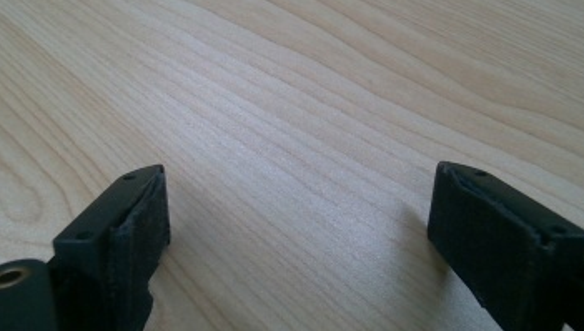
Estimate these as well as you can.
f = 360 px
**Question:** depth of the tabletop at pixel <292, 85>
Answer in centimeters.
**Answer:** About 13.1 cm

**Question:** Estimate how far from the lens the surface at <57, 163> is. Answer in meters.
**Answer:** About 0.114 m

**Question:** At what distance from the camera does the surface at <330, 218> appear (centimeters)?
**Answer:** About 10.9 cm

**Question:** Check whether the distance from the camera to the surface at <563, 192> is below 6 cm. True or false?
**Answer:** False

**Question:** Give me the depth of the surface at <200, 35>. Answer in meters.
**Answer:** About 0.142 m

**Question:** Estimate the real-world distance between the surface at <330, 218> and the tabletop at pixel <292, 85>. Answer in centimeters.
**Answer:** About 5.1 cm

